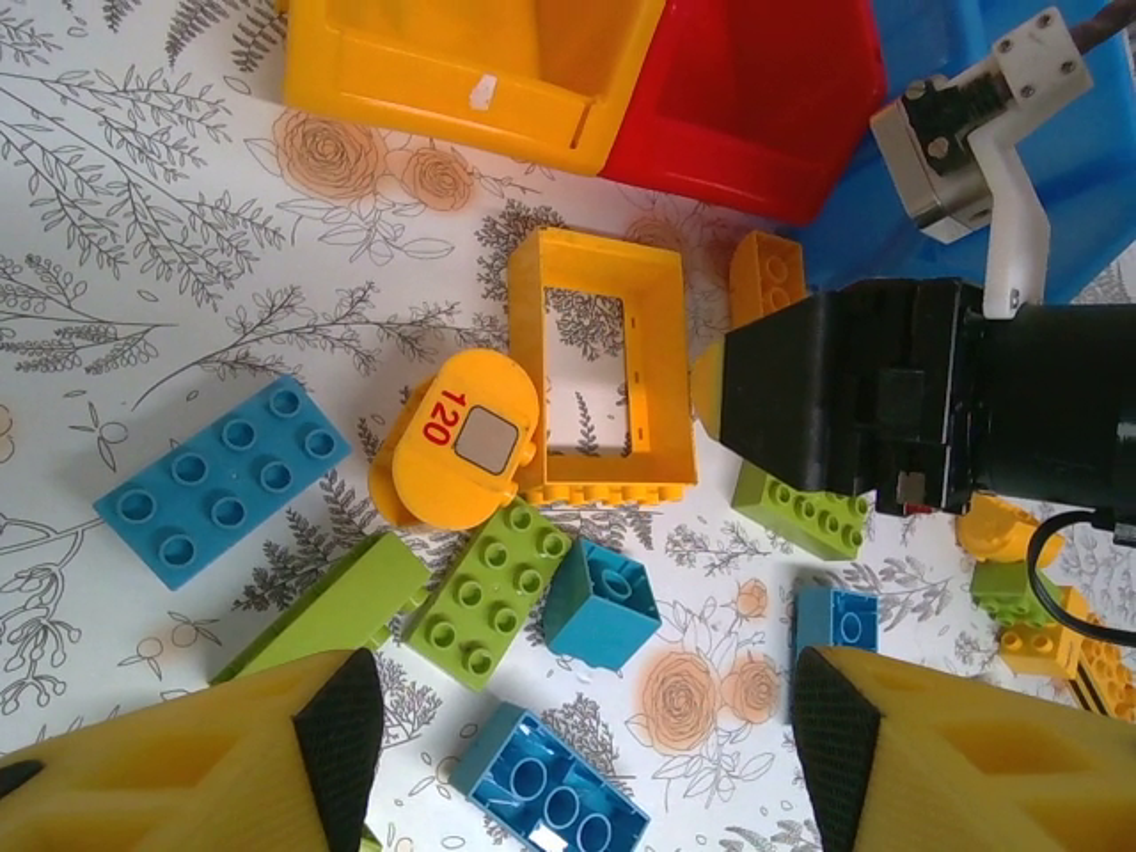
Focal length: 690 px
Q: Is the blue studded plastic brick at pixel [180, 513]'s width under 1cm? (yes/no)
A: no
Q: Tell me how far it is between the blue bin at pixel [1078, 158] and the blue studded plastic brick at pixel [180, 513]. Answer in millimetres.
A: 463mm
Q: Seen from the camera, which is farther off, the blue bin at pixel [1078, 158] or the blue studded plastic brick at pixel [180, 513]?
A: the blue bin
